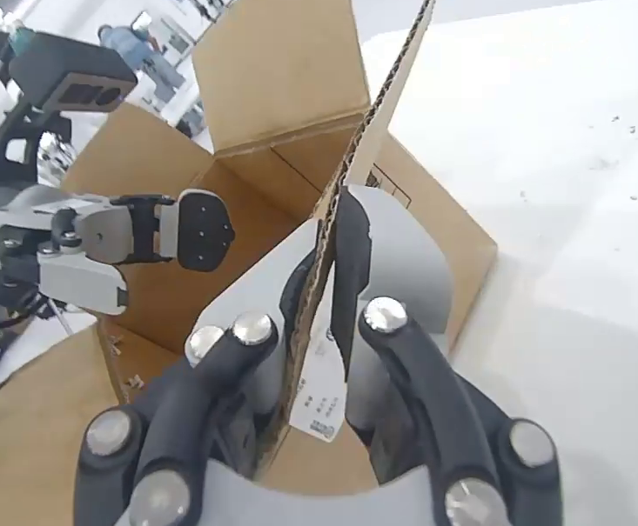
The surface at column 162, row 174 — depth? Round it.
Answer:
35 centimeters
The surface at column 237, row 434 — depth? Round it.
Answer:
8 centimeters
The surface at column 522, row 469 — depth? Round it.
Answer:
7 centimeters
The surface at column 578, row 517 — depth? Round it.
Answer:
21 centimeters
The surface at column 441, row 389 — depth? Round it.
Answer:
7 centimeters
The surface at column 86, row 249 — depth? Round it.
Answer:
25 centimeters
